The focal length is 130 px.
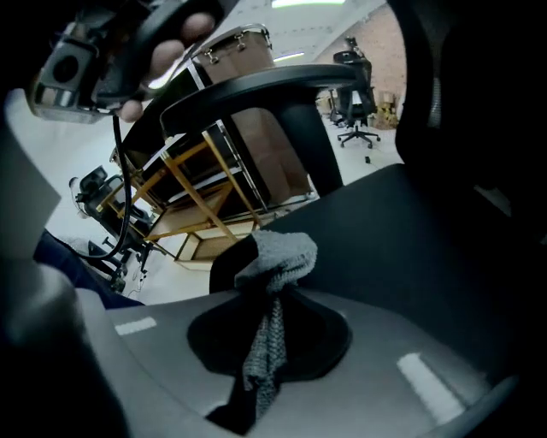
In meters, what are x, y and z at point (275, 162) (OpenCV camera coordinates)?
(0.005, -0.298, 0.640)

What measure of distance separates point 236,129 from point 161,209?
772 mm

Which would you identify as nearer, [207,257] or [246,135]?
[246,135]

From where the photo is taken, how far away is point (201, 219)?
443mm

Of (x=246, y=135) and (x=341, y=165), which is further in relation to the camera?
(x=341, y=165)

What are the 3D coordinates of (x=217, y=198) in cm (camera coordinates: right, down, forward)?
(-24.2, -9.0, 51.9)

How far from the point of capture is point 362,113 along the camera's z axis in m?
1.137

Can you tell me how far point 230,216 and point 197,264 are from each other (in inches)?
15.34

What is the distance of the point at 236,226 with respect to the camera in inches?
33.03

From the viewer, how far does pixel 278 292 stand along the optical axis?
96 millimetres

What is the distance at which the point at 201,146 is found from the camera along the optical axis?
41.8 cm

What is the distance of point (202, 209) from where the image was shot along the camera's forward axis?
381 millimetres

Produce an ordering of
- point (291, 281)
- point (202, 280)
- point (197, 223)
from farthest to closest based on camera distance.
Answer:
point (202, 280) → point (197, 223) → point (291, 281)

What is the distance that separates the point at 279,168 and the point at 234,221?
438mm

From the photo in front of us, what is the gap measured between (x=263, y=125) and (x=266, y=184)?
0.295 metres

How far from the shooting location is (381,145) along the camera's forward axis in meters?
1.405

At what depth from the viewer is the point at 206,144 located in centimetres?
44.0
